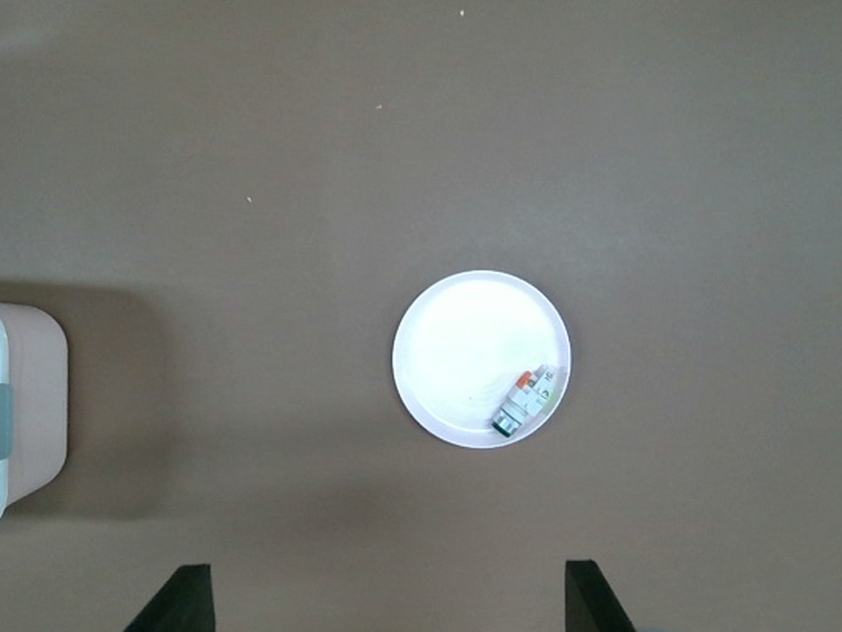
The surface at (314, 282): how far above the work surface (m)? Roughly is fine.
approximately 0.00 meters
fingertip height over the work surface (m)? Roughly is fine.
approximately 0.48 meters
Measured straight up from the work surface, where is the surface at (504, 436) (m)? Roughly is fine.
approximately 0.02 meters
